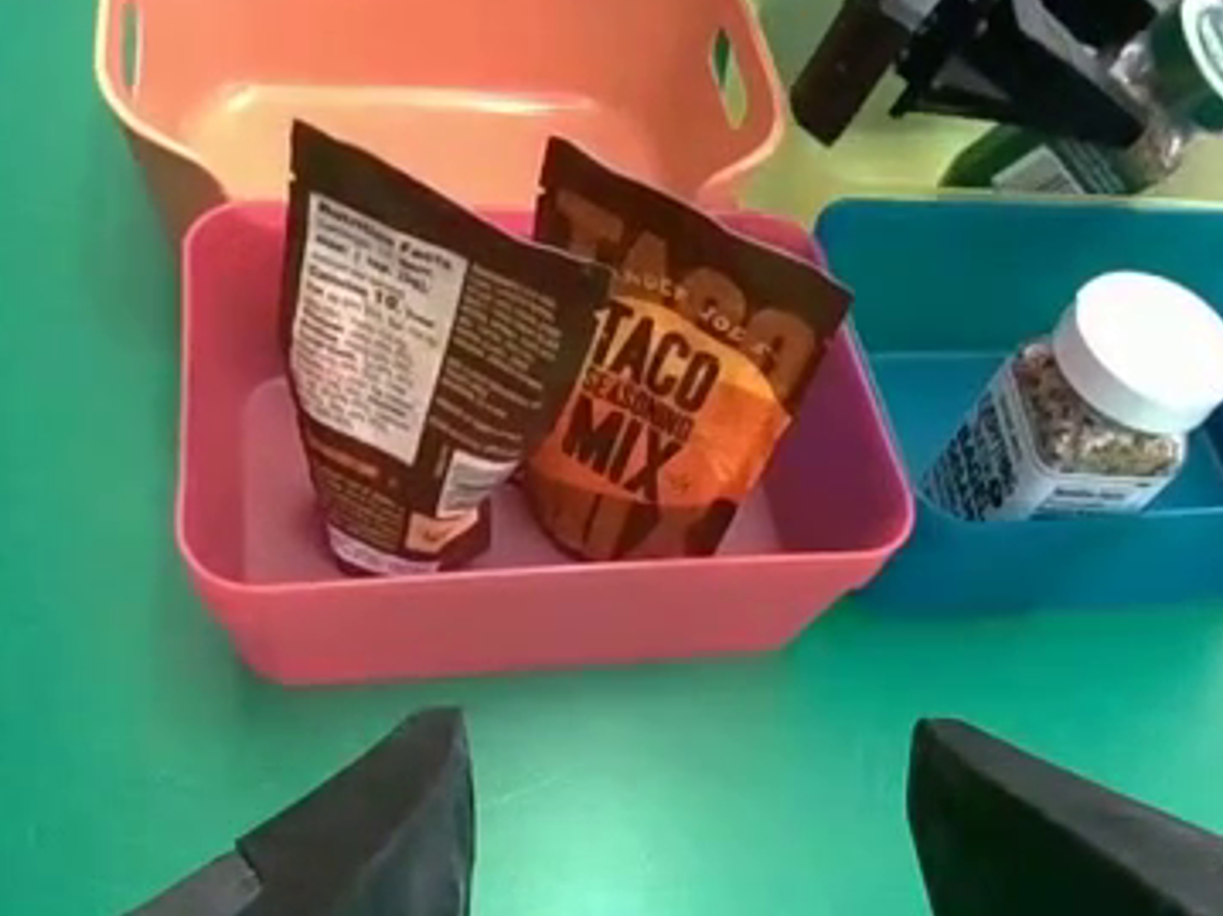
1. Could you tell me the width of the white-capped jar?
0.053 m.
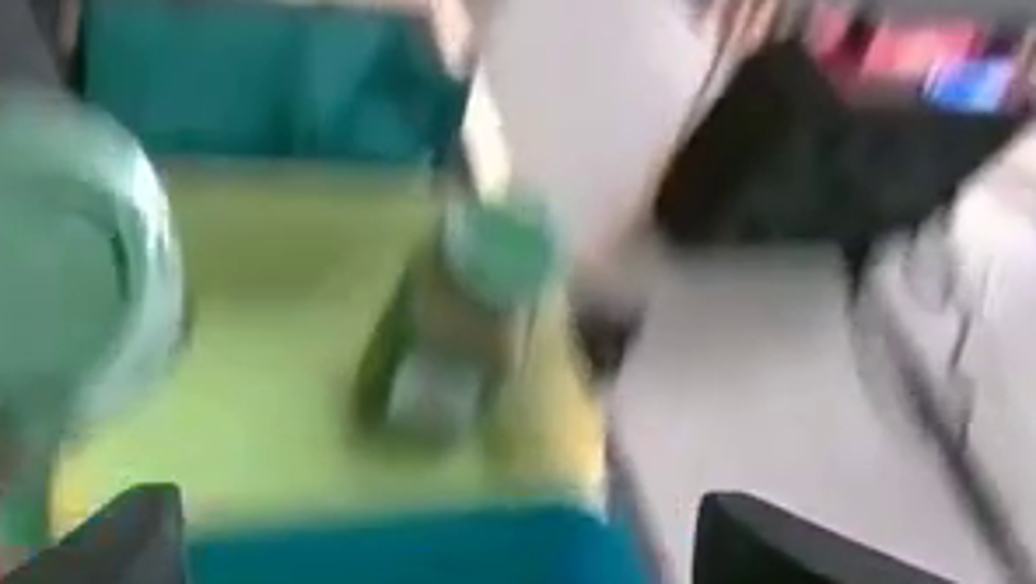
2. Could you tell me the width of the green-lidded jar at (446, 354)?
0.046 m.
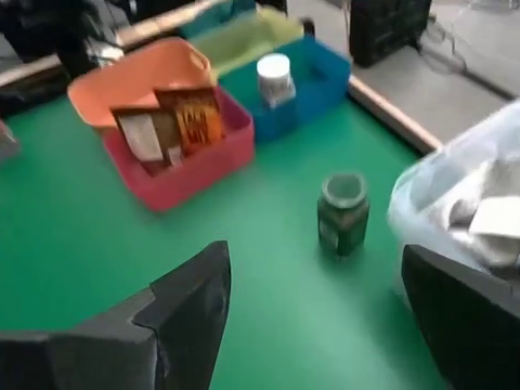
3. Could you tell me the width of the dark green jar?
0.052 m.
